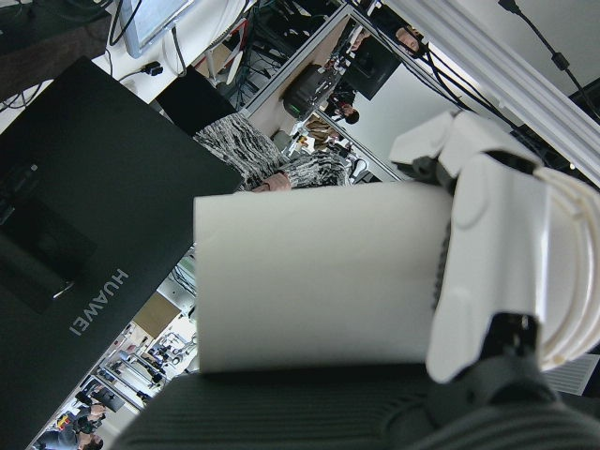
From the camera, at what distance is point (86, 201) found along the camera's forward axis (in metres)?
0.621

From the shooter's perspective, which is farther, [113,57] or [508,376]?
[113,57]

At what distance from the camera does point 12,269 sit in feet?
1.765

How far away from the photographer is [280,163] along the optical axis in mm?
1510

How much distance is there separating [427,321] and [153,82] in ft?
3.815

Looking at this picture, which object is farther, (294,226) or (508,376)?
(294,226)

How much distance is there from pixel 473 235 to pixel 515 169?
0.76 inches

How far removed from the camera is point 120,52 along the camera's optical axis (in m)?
0.894

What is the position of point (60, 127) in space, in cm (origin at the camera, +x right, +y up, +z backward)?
(-35.3, 14.8, -63.6)

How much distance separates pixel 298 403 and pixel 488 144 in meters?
0.074

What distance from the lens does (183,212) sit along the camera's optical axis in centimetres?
63.3

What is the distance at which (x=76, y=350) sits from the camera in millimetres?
597

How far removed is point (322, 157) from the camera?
149.8 cm

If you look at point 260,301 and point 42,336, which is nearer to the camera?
point 260,301

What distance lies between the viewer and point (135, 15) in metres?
0.812

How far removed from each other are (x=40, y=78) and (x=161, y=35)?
0.363 metres

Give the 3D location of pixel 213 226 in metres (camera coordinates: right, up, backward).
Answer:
(-0.023, 0.000, -0.113)

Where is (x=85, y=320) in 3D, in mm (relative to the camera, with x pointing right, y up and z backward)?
(-298, -127, -601)

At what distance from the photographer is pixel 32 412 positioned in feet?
1.930

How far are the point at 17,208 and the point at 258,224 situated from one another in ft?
2.078

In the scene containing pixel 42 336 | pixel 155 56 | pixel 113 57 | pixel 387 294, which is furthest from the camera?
pixel 155 56

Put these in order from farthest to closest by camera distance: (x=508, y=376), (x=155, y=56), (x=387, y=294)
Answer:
1. (x=155, y=56)
2. (x=387, y=294)
3. (x=508, y=376)

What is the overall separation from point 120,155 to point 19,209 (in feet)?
0.517
